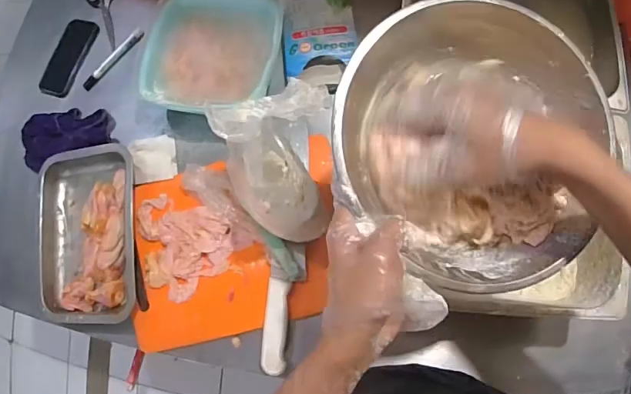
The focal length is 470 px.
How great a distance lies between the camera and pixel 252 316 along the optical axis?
651mm

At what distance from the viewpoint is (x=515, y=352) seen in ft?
1.961

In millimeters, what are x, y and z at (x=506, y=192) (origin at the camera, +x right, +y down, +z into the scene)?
(157, -3, 368)

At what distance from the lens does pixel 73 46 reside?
0.772 m

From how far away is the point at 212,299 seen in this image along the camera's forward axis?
25.65 inches

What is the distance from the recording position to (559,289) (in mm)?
587

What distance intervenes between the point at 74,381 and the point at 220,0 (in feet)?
4.954

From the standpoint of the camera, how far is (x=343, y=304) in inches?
13.12

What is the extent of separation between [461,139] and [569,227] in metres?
0.150

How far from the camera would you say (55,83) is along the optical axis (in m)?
0.758

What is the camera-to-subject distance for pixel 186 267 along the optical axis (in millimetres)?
652

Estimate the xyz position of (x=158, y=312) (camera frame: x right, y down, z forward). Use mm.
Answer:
(-233, 169, 655)

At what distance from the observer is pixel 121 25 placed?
30.19 inches

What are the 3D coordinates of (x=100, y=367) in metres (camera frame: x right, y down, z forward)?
(-0.794, 0.616, 1.511)
